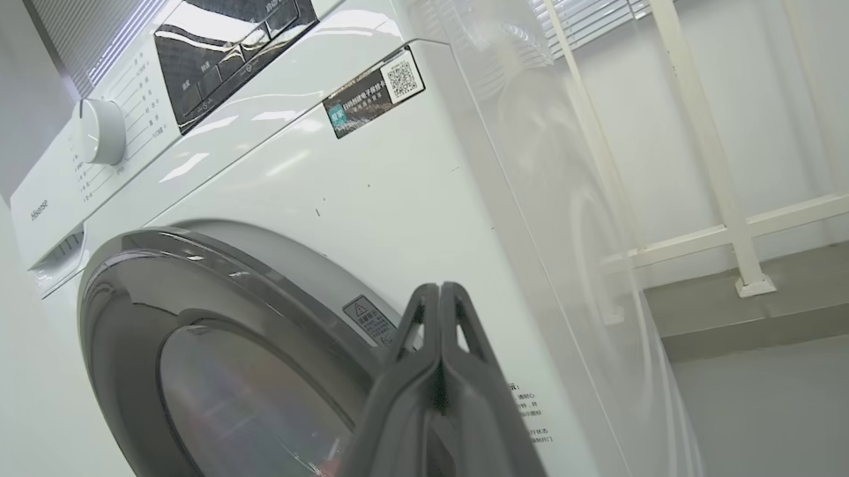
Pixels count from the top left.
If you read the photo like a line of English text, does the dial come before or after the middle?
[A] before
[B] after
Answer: A
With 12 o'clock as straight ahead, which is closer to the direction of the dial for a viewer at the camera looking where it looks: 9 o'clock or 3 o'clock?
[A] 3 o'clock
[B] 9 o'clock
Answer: B
